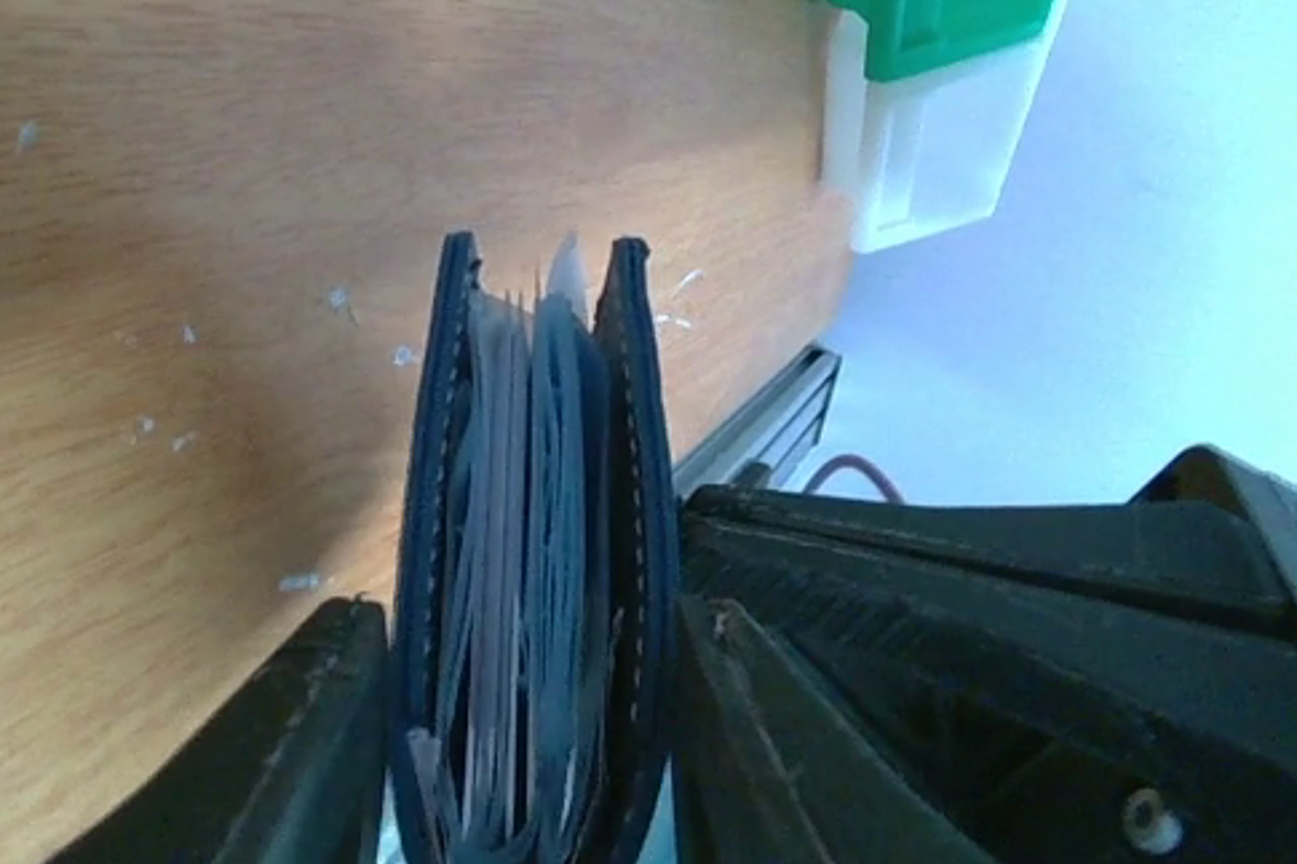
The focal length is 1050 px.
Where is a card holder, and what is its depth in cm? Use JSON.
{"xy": [536, 579], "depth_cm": 10.2}
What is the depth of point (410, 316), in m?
0.20
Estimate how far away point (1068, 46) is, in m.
0.65
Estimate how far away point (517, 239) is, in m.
0.23
